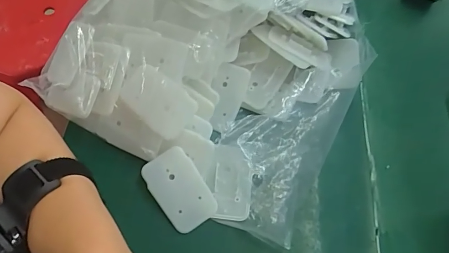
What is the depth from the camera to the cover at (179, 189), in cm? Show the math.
Edges: (157, 156), (202, 223)
Actual size parallel to the image plane ≈ 7.2 cm
Apparent size = √((202 − 157)² + (223 − 156)²) = 81 px
Focal length ≈ 360 px
Depth = focal length × actual size / apparent size = 360 × 7.2 / 81 = 32.0 cm
